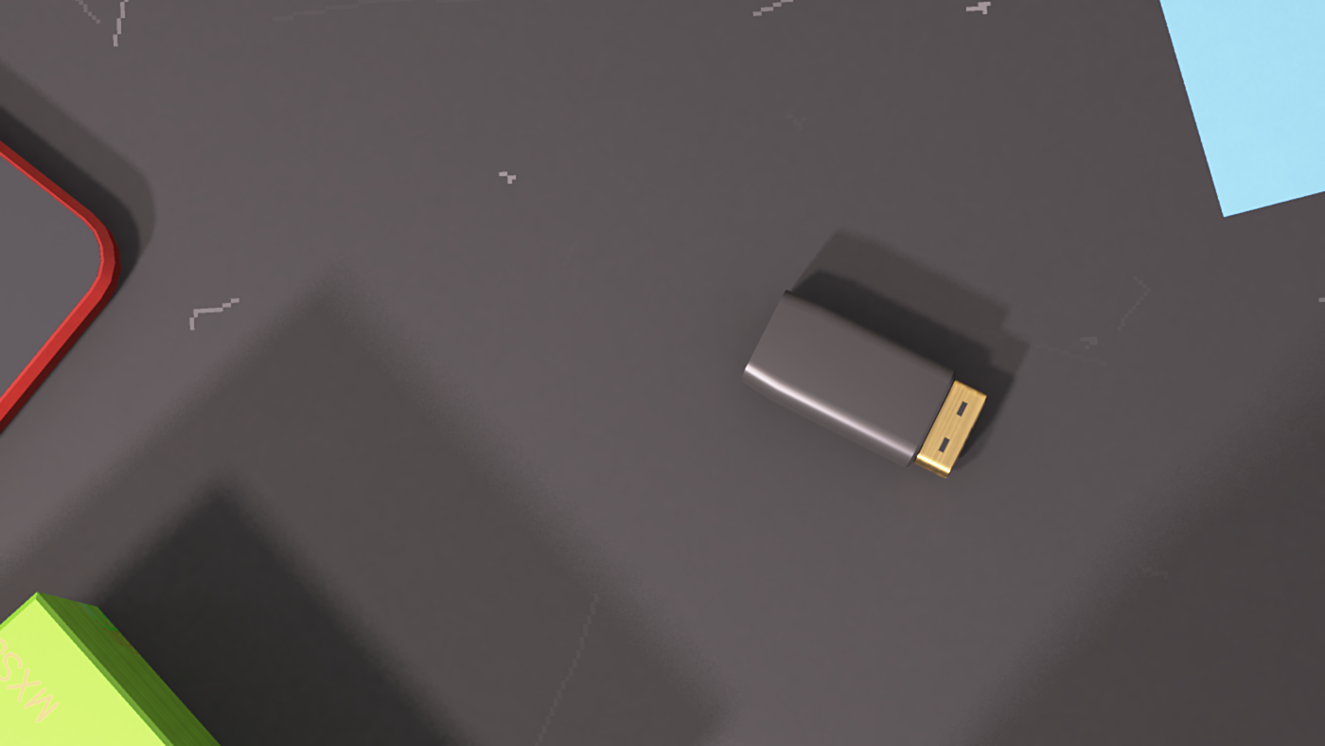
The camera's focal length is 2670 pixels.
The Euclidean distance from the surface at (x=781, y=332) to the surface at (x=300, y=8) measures 9.9 cm.
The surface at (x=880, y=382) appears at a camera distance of 42.9 cm.
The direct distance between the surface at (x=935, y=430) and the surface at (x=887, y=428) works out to 0.8 cm.
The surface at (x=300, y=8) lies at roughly 44.9 cm from the camera.
